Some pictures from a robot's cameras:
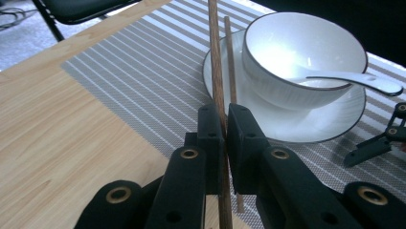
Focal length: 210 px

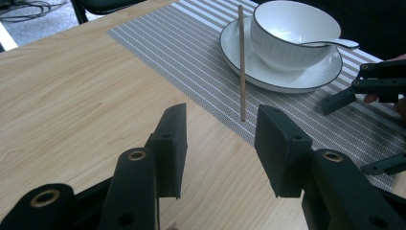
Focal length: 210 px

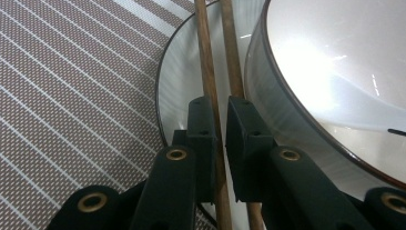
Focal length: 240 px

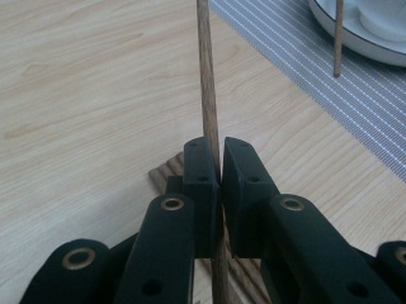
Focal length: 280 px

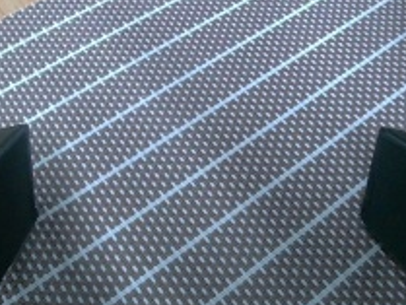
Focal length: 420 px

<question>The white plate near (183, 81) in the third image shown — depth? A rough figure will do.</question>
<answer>The camera is 14 centimeters from the white plate near (183, 81) in the third image shown.</answer>
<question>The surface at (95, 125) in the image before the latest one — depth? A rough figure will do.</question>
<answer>20 centimeters from the camera.</answer>
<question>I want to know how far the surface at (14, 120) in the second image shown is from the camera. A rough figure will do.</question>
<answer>That's 24 centimeters.</answer>
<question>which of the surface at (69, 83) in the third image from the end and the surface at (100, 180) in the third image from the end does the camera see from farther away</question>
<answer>The surface at (69, 83) in the third image from the end lies farther out.</answer>
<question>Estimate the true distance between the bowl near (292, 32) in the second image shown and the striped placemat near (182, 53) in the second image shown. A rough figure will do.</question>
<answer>Just about 17 centimeters.</answer>
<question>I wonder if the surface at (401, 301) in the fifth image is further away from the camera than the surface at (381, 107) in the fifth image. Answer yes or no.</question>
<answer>No</answer>
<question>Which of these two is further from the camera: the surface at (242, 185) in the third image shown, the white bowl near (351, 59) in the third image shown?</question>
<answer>The farther one is the white bowl near (351, 59) in the third image shown.</answer>
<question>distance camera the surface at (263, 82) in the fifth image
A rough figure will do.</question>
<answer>Around 12 centimeters.</answer>
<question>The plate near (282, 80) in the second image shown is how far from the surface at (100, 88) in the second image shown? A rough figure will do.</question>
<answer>That's roughly 25 centimeters.</answer>
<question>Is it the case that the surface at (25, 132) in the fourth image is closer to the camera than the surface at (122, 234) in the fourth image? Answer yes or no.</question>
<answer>No</answer>
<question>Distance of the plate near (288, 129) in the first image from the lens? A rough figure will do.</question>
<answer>The plate near (288, 129) in the first image sits about 22 centimeters away.</answer>
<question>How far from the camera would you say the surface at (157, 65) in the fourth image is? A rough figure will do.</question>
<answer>24 centimeters, roughly.</answer>
